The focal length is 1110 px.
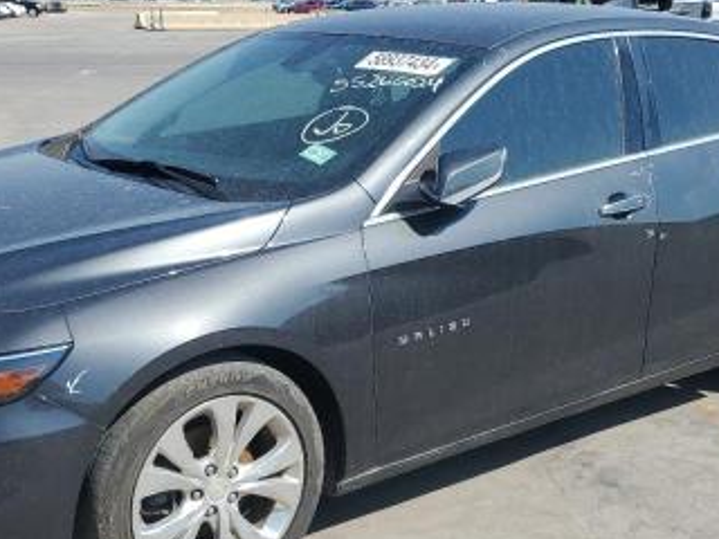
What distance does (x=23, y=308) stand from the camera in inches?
109

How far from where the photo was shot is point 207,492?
3.05m

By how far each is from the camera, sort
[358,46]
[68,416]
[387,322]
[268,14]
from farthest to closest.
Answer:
[268,14] → [358,46] → [387,322] → [68,416]

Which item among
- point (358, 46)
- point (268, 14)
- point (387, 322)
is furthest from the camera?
point (268, 14)

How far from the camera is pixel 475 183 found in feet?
10.9

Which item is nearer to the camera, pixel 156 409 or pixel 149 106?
pixel 156 409

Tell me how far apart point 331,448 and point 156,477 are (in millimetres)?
638

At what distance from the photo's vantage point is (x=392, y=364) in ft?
10.9

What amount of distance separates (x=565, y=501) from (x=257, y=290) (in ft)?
4.94

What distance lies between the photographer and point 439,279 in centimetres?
339

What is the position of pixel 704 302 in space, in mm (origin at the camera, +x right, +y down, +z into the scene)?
(1305, 126, 4261)

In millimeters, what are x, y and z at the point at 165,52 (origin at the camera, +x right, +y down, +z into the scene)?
(-5139, -5713, 29328)

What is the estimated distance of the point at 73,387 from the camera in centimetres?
274

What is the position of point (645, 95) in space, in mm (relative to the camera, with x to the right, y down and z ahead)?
(1040, -631, 4114)

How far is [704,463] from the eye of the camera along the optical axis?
421cm

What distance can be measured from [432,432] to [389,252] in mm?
626

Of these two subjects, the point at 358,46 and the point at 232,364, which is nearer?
the point at 232,364

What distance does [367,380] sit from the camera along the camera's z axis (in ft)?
10.8

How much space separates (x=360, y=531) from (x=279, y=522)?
50 centimetres

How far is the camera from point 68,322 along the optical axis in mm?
2773

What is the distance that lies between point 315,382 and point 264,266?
40 centimetres

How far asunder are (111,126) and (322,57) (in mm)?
871

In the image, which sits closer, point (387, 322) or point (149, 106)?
point (387, 322)
